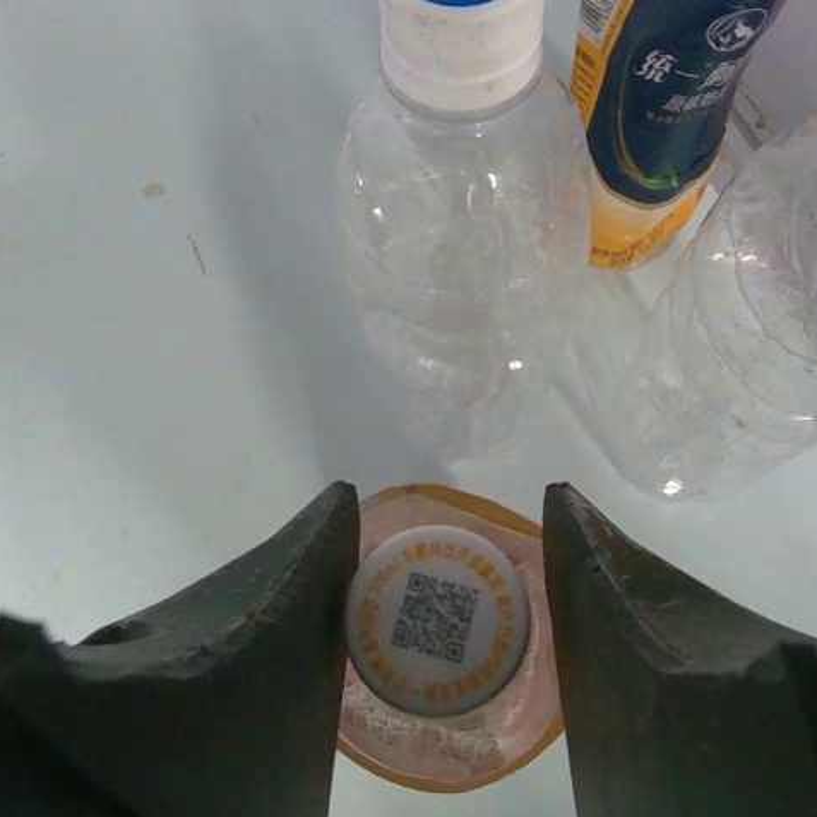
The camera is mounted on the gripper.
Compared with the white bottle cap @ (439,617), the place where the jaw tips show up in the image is higher.
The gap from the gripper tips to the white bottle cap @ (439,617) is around 4 centimetres.
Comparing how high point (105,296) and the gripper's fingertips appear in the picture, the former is higher.
